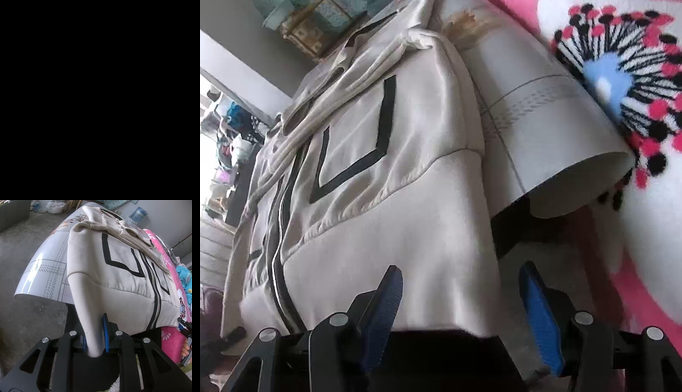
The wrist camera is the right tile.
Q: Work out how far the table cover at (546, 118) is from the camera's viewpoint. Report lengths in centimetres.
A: About 12 cm from the camera.
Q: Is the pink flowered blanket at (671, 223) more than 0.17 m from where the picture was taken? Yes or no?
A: no
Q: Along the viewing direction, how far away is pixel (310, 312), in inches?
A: The depth is 8 in.
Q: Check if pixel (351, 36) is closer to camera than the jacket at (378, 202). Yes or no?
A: no
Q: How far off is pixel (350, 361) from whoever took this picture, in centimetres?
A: About 6 cm from the camera.
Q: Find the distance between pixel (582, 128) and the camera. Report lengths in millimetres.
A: It's about 113 mm away.
